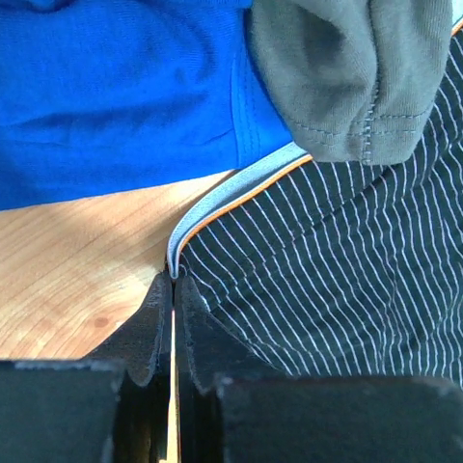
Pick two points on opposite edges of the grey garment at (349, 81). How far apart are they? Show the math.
Physical span ≈ 4.7 cm
Edges: (263, 81), (440, 81)
Apparent span = 440 - 263 = 177 px
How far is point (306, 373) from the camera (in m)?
0.214
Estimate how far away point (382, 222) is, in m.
0.187
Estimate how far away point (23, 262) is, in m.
0.146
